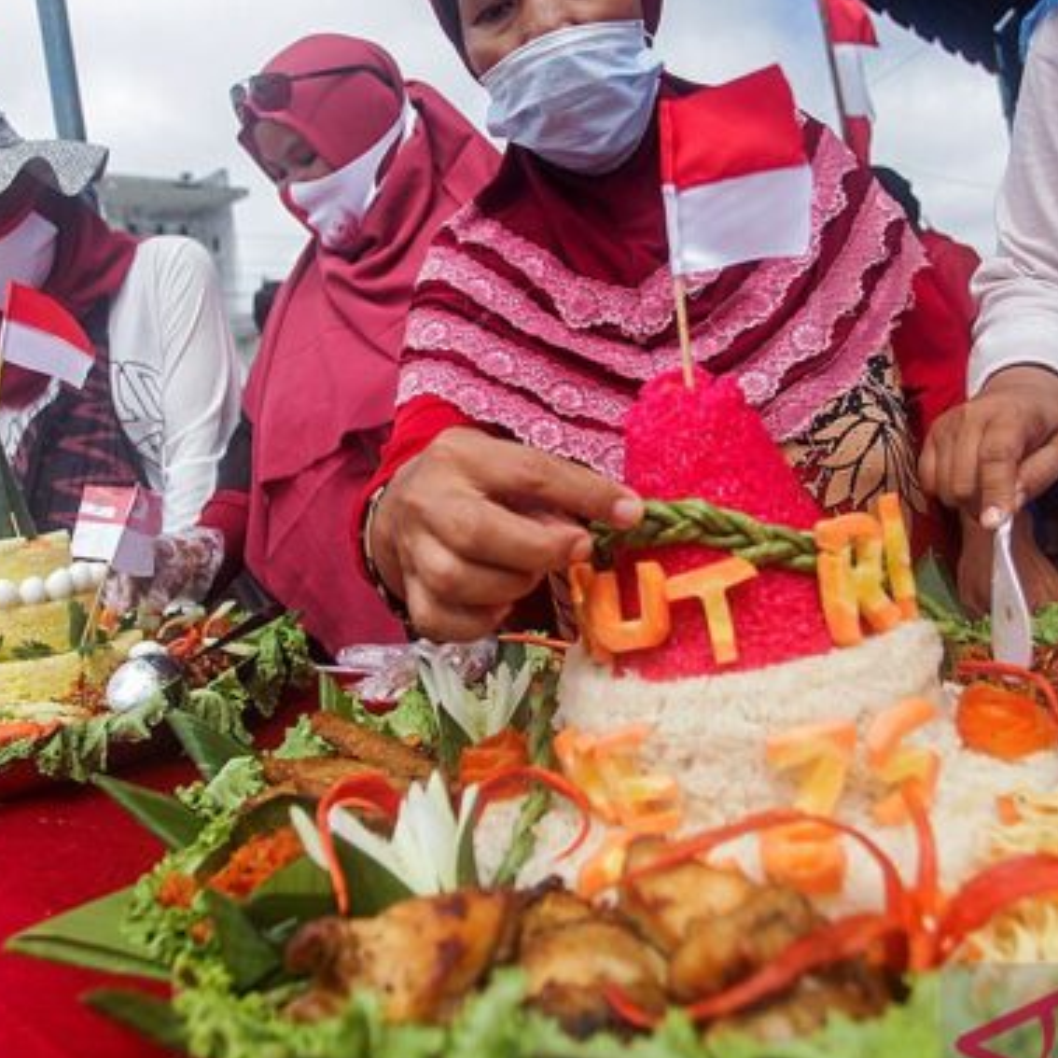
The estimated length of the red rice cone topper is 7 inches.
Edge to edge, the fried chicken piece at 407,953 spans 2 inches.
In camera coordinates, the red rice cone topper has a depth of 32 inches.
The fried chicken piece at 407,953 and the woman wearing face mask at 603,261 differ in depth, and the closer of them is the fried chicken piece.
